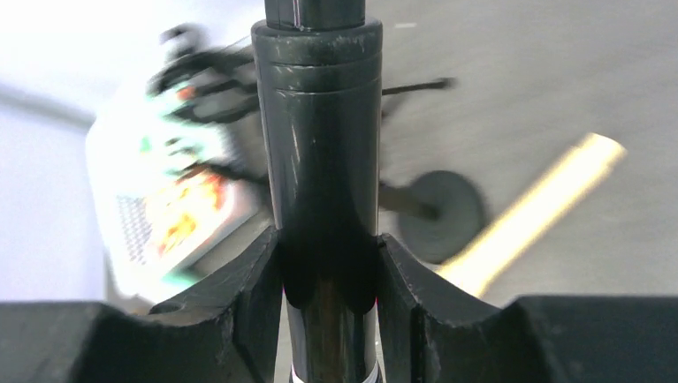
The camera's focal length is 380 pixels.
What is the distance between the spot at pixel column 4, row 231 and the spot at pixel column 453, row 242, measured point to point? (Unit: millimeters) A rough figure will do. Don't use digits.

eight hundred twenty-nine millimetres

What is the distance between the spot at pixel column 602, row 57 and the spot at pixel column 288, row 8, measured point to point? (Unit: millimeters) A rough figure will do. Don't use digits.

four hundred twenty-seven millimetres

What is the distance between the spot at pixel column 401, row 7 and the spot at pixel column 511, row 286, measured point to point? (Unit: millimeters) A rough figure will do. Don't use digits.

three hundred ninety-one millimetres

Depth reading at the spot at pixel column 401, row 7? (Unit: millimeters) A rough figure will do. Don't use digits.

five hundred thirty millimetres

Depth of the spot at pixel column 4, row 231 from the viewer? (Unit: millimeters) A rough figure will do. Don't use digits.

seven hundred twenty-seven millimetres

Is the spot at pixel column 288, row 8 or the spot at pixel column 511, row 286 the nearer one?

the spot at pixel column 288, row 8

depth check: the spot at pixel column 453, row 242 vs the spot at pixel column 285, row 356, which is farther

the spot at pixel column 285, row 356

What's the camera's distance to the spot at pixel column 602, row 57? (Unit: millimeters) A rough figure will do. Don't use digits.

three hundred ninety-three millimetres

